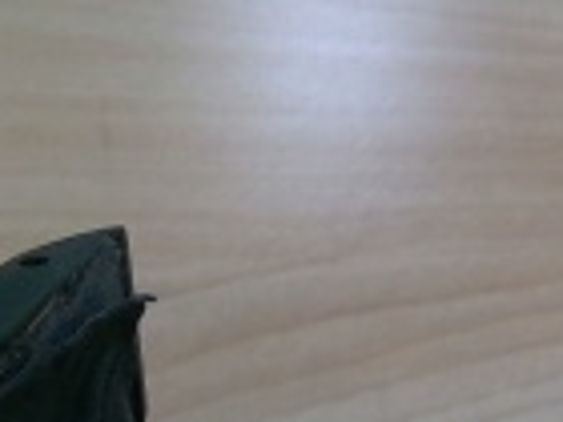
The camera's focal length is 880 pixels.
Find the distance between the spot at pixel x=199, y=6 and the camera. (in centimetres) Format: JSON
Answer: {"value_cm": 23.7}
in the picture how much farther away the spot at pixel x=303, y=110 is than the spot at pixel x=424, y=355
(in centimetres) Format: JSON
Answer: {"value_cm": 4.7}
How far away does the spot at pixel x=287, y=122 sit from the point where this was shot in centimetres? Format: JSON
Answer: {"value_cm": 20.9}
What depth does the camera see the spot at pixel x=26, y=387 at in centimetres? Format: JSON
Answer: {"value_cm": 7.6}
